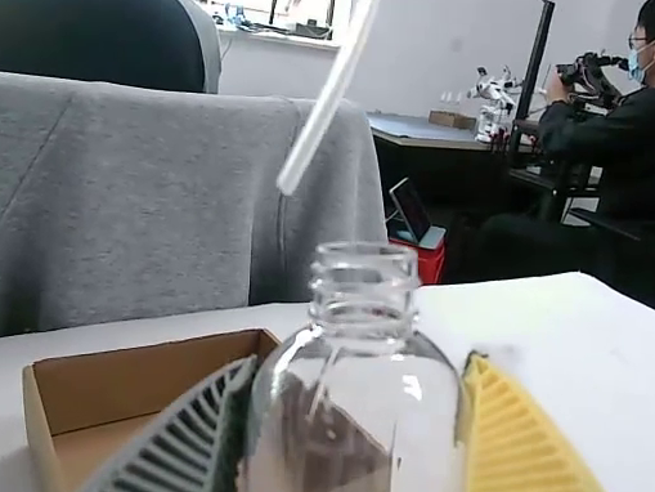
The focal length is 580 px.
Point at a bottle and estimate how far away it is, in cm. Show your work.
Position in the image: (355, 448)
Opposite edges: (251, 401), (461, 401)
Size in pixels = 461 - 251 = 210 px
Physical size: about 4.0 cm
Distance = focal length * physical size / size in pixels = 580 * 4.0 / 210 = 11.0 cm
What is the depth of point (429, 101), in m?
3.260
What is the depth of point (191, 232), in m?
0.530
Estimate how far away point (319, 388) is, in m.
0.105
